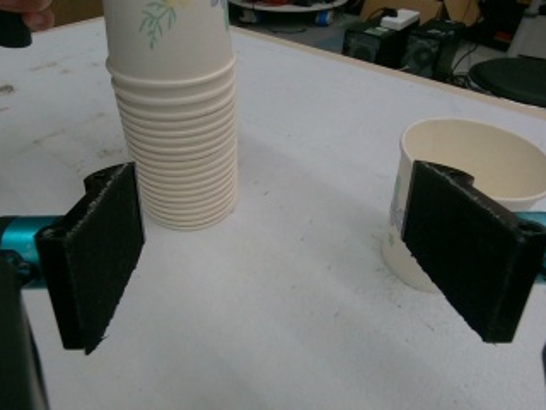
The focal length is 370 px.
Between the point at x=398, y=183 and the point at x=212, y=381, the lens is nearest to the point at x=212, y=381.
The distance separating the point at x=519, y=257 and the point at x=519, y=154 is roughly 164 millimetres.
The point at x=173, y=380 appears at a camera distance of 176 millimetres.
From where the picture was taken, the point at x=495, y=347 is about 200 millimetres away.
Relative to the point at x=519, y=257, the point at x=326, y=381 is further back by 112 millimetres.
In this image, the depth of the point at x=519, y=154 is roughly 205 millimetres.
The segment joining the point at x=173, y=380 and the point at x=398, y=183 has a length of 153 millimetres.
